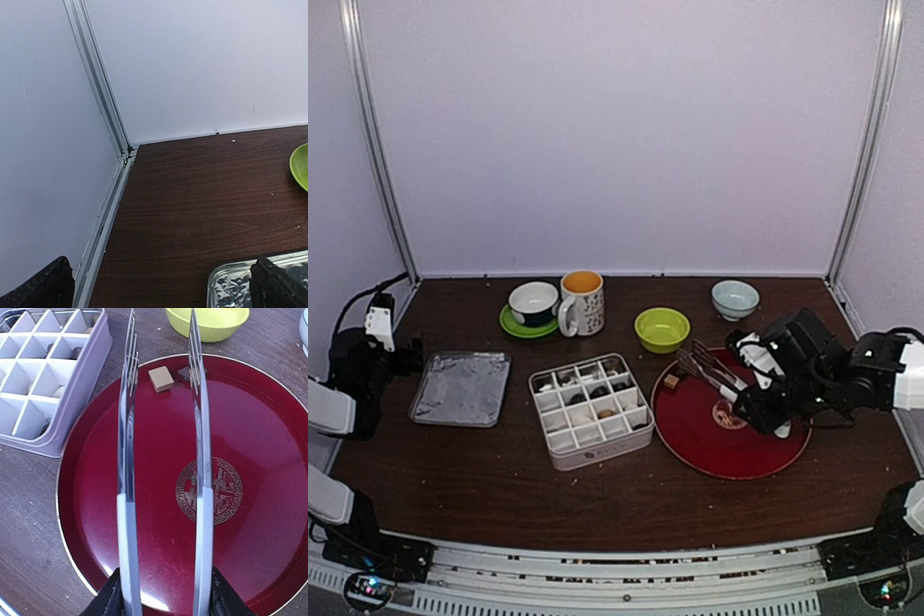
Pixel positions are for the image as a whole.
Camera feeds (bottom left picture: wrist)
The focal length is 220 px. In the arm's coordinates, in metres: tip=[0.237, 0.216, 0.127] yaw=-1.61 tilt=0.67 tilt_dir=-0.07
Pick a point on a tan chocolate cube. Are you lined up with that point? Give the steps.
Tan chocolate cube: pixel (161, 378)
Going straight down, the gripper lands at: (163, 545)
Offset right in the picture ≈ -0.001 m
Offset up in the picture ≈ 0.172 m
Picture right, in the arm's axes = (cos(yaw), sin(yaw)) = (cos(-1.61), sin(-1.61)) = (-0.039, -0.999)
Picture up, in the arm's axes = (-sin(yaw), cos(yaw)) = (0.999, -0.039)
Move = offset right × picture right + offset up × picture up = -0.001 × (-0.039, -0.999) + 0.172 × (0.999, -0.039) = (0.172, -0.006) m
Target = tip + move = (0.237, 0.216) + (0.172, -0.006) = (0.409, 0.210) m
Length of the move = √(0.172² + (-0.006)²) = 0.172 m
Lined up (within 0.02 m)? 0.172 ≥ 0.02, so no
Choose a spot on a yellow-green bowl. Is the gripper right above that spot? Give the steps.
Yellow-green bowl: pixel (208, 321)
Going straight down, the gripper lands at: (163, 545)
Offset right in the picture ≈ 0.067 m
Offset up in the picture ≈ 0.285 m
Picture right, in the arm's axes = (cos(yaw), sin(yaw)) = (cos(-1.61), sin(-1.61)) = (-0.039, -0.999)
Picture up, in the arm's axes = (-sin(yaw), cos(yaw)) = (0.999, -0.039)
Move = offset right × picture right + offset up × picture up = 0.067 × (-0.039, -0.999) + 0.285 × (0.999, -0.039) = (0.282, -0.078) m
Target = tip + move = (0.237, 0.216) + (0.282, -0.078) = (0.519, 0.138) m
Length of the move = √(0.282² + (-0.078)²) = 0.293 m
Lined up (within 0.02 m)? 0.293 ≥ 0.02, so no
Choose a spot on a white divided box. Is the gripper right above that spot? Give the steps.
White divided box: pixel (76, 372)
Going straight down, the gripper lands at: (163, 545)
Offset right in the picture ≈ -0.083 m
Offset up in the picture ≈ 0.162 m
Picture right, in the arm's axes = (cos(yaw), sin(yaw)) = (cos(-1.61), sin(-1.61)) = (-0.039, -0.999)
Picture up, in the arm's axes = (-sin(yaw), cos(yaw)) = (0.999, -0.039)
Move = offset right × picture right + offset up × picture up = -0.083 × (-0.039, -0.999) + 0.162 × (0.999, -0.039) = (0.165, 0.077) m
Target = tip + move = (0.237, 0.216) + (0.165, 0.077) = (0.402, 0.293) m
Length of the move = √(0.165² + 0.077²) = 0.182 m
Lined up (within 0.02 m)? 0.182 ≥ 0.02, so no
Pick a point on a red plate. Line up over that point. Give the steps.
Red plate: pixel (263, 436)
Going straight down, the gripper lands at: (163, 545)
Offset right in the picture ≈ 0.116 m
Offset up in the picture ≈ 0.113 m
Picture right, in the arm's axes = (cos(yaw), sin(yaw)) = (cos(-1.61), sin(-1.61)) = (-0.039, -0.999)
Picture up, in the arm's axes = (-sin(yaw), cos(yaw)) = (0.999, -0.039)
Move = offset right × picture right + offset up × picture up = 0.116 × (-0.039, -0.999) + 0.113 × (0.999, -0.039) = (0.108, -0.120) m
Target = tip + move = (0.237, 0.216) + (0.108, -0.120) = (0.345, 0.096) m
Length of the move = √(0.108² + (-0.120)²) = 0.161 m
Lined up to begin with (within 0.02 m)? 0.161 ≥ 0.02, so no
